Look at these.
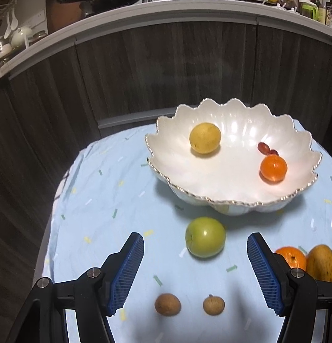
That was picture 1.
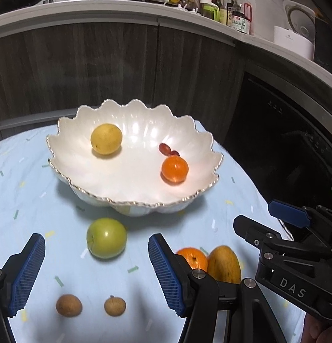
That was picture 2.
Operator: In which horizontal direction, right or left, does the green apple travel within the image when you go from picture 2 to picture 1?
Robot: right
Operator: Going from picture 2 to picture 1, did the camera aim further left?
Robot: yes
